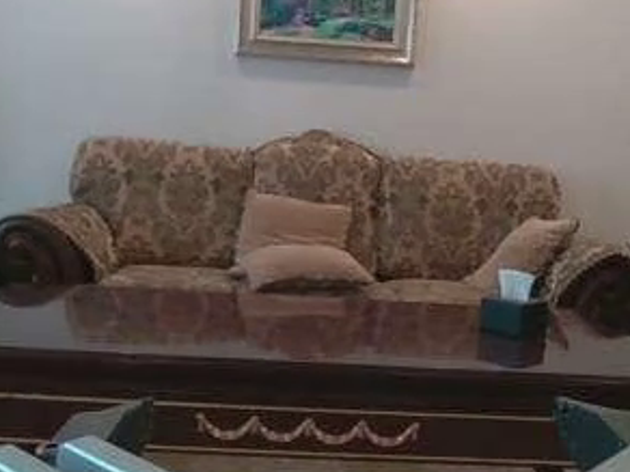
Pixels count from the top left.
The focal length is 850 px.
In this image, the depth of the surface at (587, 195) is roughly 388.6 cm.
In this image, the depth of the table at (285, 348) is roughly 181.4 cm.
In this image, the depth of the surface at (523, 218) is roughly 354.6 cm.
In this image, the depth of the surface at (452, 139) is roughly 384.8 cm.
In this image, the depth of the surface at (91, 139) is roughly 356.3 cm.
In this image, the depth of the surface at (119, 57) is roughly 376.4 cm.
